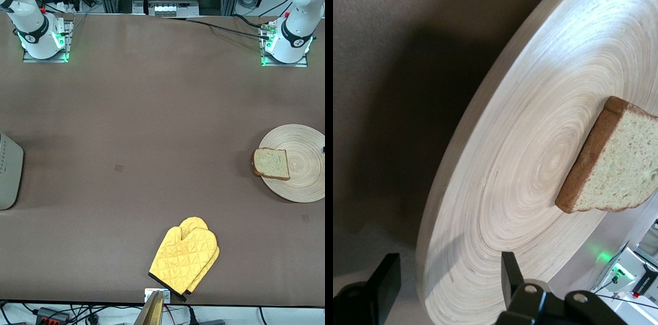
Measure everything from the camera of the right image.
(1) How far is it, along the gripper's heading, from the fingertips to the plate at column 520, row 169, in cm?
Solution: 3.5
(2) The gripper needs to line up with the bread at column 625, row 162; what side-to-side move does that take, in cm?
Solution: right: 16.5
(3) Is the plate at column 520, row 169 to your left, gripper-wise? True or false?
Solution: False.
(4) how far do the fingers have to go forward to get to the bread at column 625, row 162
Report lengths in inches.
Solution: 3.9
